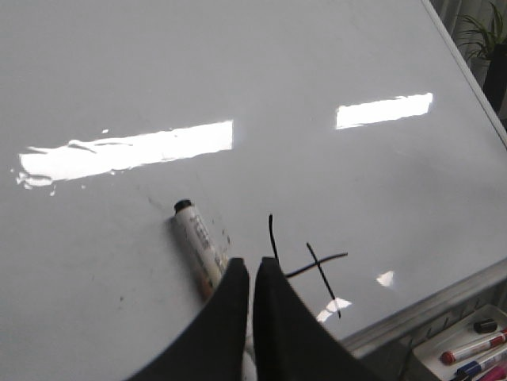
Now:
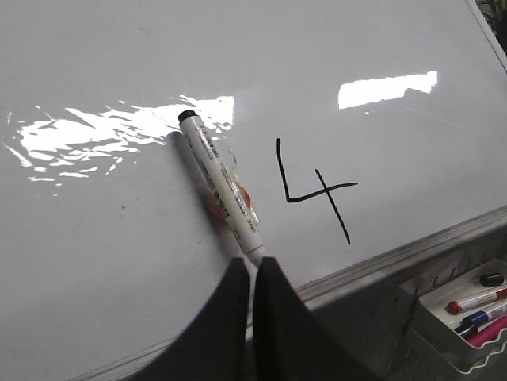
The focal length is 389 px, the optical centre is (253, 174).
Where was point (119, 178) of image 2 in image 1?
[118, 270]
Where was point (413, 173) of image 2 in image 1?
[402, 238]
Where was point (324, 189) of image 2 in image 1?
[315, 262]
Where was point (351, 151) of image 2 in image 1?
[341, 220]
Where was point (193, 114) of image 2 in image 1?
[188, 204]
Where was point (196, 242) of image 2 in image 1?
hidden
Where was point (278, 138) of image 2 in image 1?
[270, 214]
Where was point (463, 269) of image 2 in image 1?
[457, 317]
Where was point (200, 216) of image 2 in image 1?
[195, 301]
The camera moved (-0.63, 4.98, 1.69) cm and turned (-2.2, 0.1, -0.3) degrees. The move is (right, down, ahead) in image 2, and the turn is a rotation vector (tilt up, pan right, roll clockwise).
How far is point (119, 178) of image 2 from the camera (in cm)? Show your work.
Match in image 1: (118, 270)
Lens distortion: small
Corrected for the turn = (118, 270) rotated by (2.2, -0.1, 0.3) degrees = (118, 254)
Disparity in y = 254 - 178 = 76 px
Pixels from centre = 254 - 174 = 80 px
Depth = (focal length · move down - pixels from centre · move ahead) / disparity = (389 · 4.98 - 80 · 1.69) / 76 = (1937.22 - 135.2) / 76 = 1802.02 / 76 = 23.7 cm
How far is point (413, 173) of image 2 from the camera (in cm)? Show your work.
Match in image 1: (402, 238)
Lens distortion: small
Corrected for the turn = (402, 238) rotated by (2.2, -0.1, 0.3) degrees = (400, 223)
Disparity in y = 223 - 173 = 50 px
Pixels from centre = 223 - 174 = 49 px
Depth = (focal length · move down - pixels from centre · move ahead) / disparity = (389 · 4.98 - 49 · 1.69) / 50 = (1937.22 - 82.81) / 50 = 1854.41 / 50 = 37.1 cm
